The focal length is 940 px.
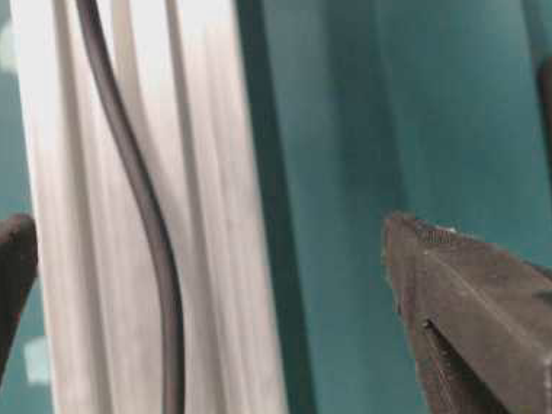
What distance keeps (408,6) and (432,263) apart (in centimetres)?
17.3

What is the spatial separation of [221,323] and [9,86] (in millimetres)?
95

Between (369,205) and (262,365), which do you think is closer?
(262,365)

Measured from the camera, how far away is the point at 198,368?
0.248 metres

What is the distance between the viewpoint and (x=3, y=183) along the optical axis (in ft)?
0.887

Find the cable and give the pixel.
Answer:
[145,212]

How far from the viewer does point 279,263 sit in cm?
27.5

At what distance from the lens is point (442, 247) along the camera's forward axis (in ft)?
0.427

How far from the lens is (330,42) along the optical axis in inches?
11.11

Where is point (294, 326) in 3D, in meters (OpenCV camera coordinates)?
(0.005, 0.034, 0.273)

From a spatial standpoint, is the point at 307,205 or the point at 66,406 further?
the point at 307,205

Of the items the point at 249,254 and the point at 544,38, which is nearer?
the point at 249,254

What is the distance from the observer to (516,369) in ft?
0.313

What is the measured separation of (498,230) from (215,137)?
0.090 m

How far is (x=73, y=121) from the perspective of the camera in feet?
0.831

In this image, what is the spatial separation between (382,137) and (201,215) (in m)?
0.064

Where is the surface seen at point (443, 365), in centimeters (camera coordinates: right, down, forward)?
(2.3, 2.2, 13.3)

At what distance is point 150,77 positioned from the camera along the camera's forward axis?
25.4 cm
